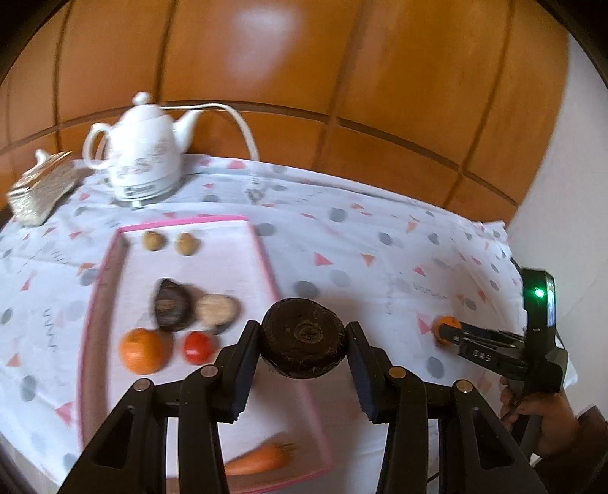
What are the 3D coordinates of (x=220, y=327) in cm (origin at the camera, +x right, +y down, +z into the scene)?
(-7.6, 5.9, 20.4)

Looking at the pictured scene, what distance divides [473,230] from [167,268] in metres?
0.766

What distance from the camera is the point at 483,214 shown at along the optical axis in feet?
1.935

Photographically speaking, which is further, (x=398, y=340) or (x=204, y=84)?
(x=204, y=84)

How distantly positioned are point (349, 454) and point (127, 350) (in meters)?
0.199

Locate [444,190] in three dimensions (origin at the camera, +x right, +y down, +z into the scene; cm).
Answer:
(39.4, -20.5, 53.8)

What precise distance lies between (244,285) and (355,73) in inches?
17.72

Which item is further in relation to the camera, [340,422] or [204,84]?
[204,84]

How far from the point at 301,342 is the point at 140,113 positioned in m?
0.418

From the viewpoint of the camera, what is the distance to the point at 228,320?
217 mm

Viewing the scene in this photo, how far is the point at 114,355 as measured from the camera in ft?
0.505

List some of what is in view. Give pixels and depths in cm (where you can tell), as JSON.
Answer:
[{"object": "carrot", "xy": [258, 460], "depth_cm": 12.1}, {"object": "silvery box", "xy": [42, 186]}, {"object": "white kettle", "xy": [144, 156], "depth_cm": 28.0}, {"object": "red tomato", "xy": [198, 347], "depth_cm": 16.8}, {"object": "dark brown round fruit", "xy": [303, 344], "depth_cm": 10.2}, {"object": "pink-edged tray", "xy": [262, 258]}]

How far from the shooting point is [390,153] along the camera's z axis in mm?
473

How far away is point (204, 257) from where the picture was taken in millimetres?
272

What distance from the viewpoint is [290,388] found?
181mm

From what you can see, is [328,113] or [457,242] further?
[457,242]

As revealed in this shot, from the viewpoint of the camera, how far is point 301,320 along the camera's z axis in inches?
4.40

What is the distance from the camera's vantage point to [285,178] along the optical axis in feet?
1.548
